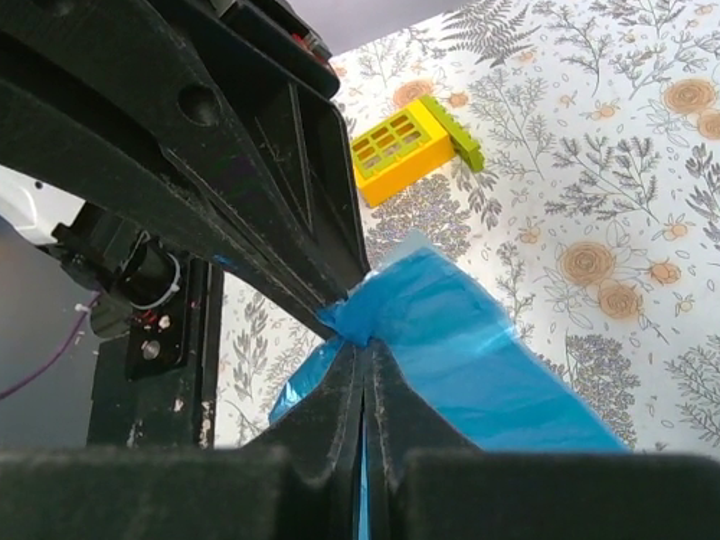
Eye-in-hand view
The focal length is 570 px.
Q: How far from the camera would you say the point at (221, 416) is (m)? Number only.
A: 0.497
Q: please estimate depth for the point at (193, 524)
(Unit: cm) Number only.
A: 3.1
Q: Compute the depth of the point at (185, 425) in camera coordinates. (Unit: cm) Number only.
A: 51.3
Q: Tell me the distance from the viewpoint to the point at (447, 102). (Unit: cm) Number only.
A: 58.6
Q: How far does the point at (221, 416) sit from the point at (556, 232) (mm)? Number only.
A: 327
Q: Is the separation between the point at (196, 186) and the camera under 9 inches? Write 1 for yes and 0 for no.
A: 1
